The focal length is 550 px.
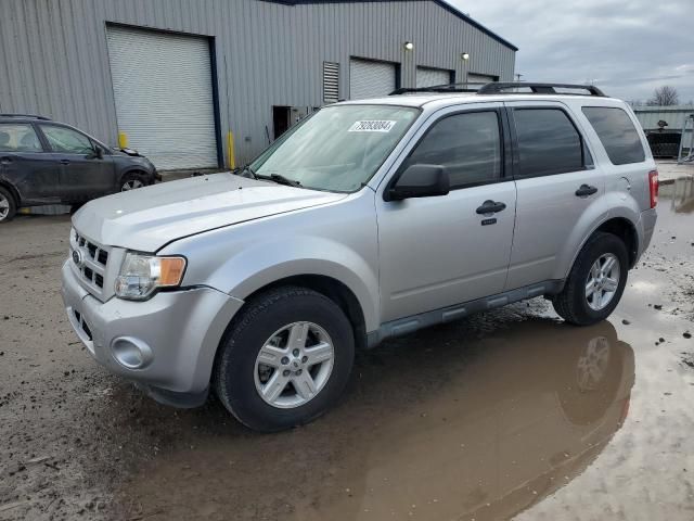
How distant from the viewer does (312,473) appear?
2.78m

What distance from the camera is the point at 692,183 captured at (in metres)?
15.5

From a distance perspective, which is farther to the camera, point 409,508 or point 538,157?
point 538,157

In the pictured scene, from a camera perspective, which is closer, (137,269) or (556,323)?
(137,269)

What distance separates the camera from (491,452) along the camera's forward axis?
2982 millimetres

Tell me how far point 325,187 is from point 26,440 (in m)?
2.22

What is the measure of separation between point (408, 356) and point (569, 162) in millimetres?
1972

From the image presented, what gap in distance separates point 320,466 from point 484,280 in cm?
176

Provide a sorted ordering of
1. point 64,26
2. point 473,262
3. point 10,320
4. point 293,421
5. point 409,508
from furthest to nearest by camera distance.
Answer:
point 64,26
point 10,320
point 473,262
point 293,421
point 409,508

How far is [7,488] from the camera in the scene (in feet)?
8.60

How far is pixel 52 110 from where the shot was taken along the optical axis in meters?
12.6

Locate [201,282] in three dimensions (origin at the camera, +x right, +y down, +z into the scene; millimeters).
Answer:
(-706, 108, 2652)

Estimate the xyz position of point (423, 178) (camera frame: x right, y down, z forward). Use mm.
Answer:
(439, -470, 3146)

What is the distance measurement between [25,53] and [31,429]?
11.7m

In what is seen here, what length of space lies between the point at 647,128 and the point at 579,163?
28.2 metres

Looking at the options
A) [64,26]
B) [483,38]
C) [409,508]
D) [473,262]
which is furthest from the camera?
[483,38]

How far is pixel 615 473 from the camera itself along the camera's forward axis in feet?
9.21

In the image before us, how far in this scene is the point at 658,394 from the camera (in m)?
3.62

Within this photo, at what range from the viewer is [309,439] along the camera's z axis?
10.1ft

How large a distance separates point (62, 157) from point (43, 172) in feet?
1.33

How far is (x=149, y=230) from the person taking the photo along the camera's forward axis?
2.78 meters

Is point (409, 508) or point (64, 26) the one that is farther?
point (64, 26)

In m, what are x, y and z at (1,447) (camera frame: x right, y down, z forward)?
(-1.86, 1.01, 2.95)
